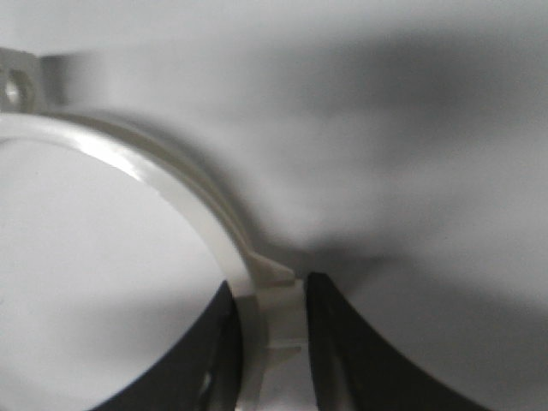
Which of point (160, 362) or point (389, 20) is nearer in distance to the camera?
point (160, 362)

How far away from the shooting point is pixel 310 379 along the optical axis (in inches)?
5.08

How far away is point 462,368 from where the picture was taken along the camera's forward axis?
0.406 ft

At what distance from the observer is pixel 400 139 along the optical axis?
11.4 centimetres

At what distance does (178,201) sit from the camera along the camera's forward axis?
9.8 cm

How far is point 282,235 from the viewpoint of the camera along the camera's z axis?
0.121 m

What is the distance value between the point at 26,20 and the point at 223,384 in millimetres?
108

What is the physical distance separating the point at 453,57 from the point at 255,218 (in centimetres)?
6.7

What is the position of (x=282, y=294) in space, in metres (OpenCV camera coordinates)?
(0.003, 0.025, 0.106)

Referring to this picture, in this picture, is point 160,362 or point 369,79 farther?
point 369,79

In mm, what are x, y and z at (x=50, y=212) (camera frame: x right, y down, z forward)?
(-66, 5, 126)

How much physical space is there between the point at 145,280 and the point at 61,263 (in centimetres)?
2.7

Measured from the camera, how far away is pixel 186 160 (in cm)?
11.8

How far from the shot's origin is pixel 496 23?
0.351 ft

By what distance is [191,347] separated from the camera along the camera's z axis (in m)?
0.080

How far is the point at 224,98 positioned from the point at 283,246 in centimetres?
4.5

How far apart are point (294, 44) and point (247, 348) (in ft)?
0.258

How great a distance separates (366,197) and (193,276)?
0.182 ft

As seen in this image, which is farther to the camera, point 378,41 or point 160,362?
point 378,41

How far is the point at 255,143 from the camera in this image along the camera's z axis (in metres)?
0.117

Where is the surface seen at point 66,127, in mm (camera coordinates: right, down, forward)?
(-46, -16, 96)
